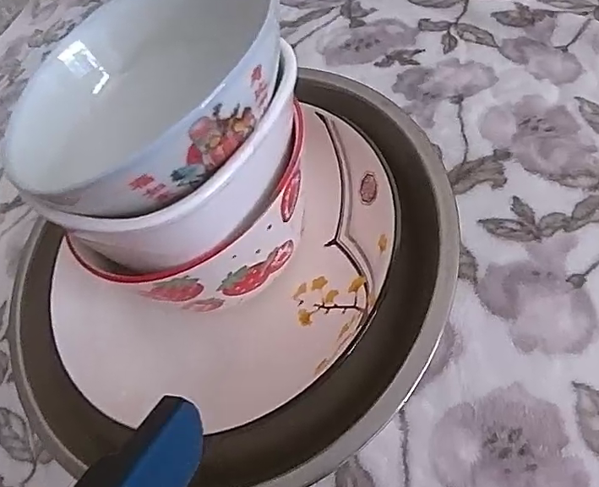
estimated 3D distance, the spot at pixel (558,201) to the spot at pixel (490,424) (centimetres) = 12.9
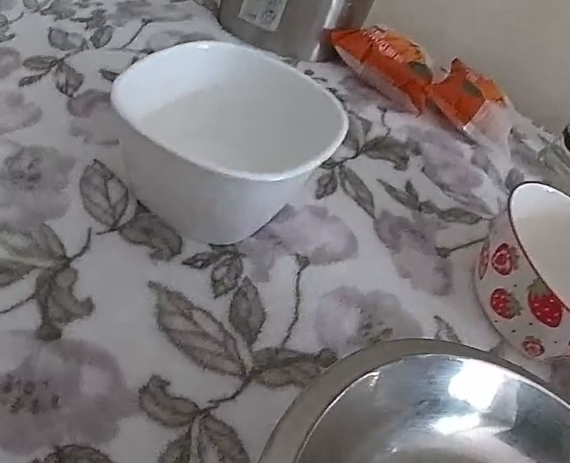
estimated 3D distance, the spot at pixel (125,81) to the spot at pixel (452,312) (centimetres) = 21.7
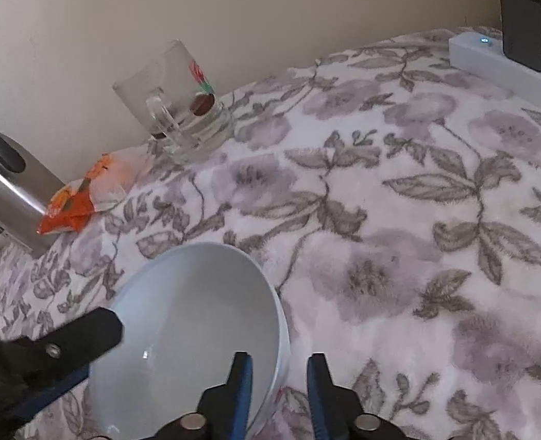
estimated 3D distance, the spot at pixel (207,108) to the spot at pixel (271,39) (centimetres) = 16.1
